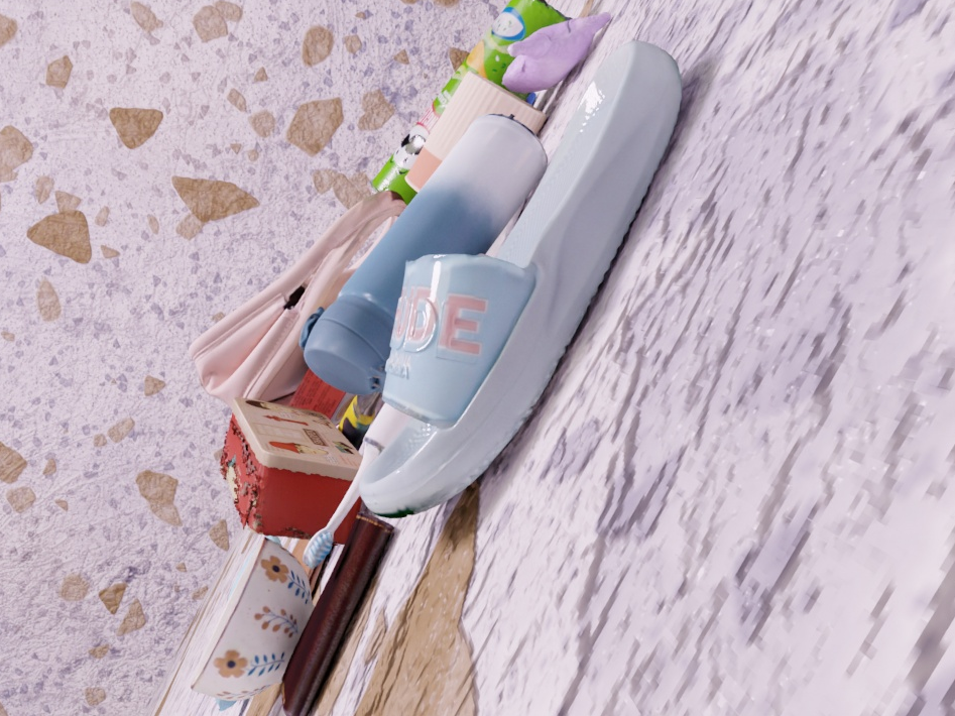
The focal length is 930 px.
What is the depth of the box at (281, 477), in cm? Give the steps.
Edge pixels: (290, 406), (290, 537)
Physical span across the line of sight: about 10.3 cm
Apparent span = 537 - 406 = 131 px
Distance from the camera = focal length * physical span / apparent span = 930 * 10.3 / 131 = 73.1 cm
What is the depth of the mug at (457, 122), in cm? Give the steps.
Edge pixels: (488, 80), (417, 191)
Physical span across the line of sight: about 11.5 cm
Apparent span = sqrt((488 - 417)^2 + (191 - 80)^2) = 132 px
Distance from the camera = focal length * physical span / apparent span = 930 * 11.5 / 132 = 81.0 cm
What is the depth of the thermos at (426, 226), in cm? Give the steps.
Edge pixels: (521, 123), (321, 380)
Physical span across the line of sight: about 21.8 cm
Apparent span = sqrt((521 - 321)^2 + (380 - 123)^2) = 326 px
Distance from the camera = focal length * physical span / apparent span = 930 * 21.8 / 326 = 62.2 cm
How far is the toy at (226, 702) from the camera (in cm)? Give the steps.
Edge pixels: (280, 540), (227, 710)
Physical span across the line of sight: about 16.4 cm
Apparent span = sqrt((280 - 227)^2 + (710 - 540)^2) = 178 px
Distance from the camera = focal length * physical span / apparent span = 930 * 16.4 / 178 = 85.7 cm
